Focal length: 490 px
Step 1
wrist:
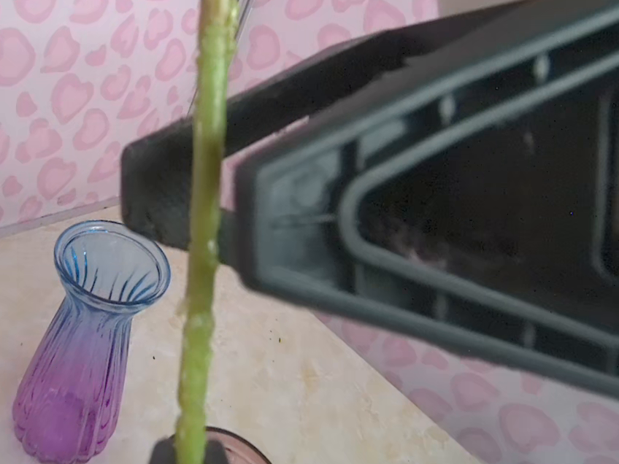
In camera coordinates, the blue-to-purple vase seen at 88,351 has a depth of thirty-nine centimetres.
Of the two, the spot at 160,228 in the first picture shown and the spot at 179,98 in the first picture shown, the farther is the spot at 179,98 in the first picture shown.
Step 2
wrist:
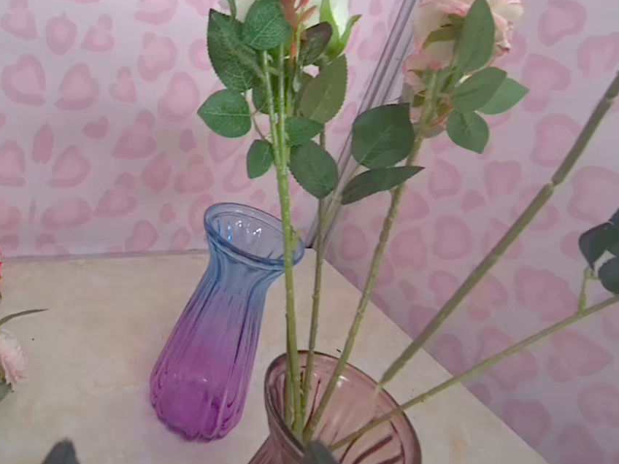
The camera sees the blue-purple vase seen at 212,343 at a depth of forty-eight centimetres.
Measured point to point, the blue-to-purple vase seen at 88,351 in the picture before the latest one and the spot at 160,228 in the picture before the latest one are thirty-six centimetres apart.
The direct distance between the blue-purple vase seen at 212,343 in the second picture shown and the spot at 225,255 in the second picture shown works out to nine centimetres.
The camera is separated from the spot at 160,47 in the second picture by sixty-five centimetres.
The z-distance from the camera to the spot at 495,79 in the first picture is eight centimetres.
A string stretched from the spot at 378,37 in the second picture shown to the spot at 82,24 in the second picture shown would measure fifty-four centimetres.
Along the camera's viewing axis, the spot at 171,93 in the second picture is sixty-nine centimetres out.
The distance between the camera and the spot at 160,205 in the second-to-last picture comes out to nine centimetres.
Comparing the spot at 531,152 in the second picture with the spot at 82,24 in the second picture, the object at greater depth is the spot at 531,152 in the second picture.
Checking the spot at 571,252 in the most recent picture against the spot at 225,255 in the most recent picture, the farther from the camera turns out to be the spot at 571,252 in the most recent picture.
